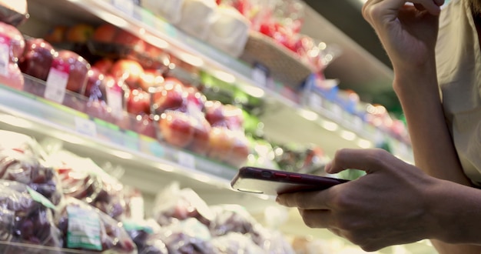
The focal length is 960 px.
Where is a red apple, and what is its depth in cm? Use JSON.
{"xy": [72, 69], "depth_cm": 174.1}
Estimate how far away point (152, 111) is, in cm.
194.4
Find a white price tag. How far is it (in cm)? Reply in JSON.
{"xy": [56, 85], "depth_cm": 170.3}
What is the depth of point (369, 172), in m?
1.33
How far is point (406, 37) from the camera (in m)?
1.61
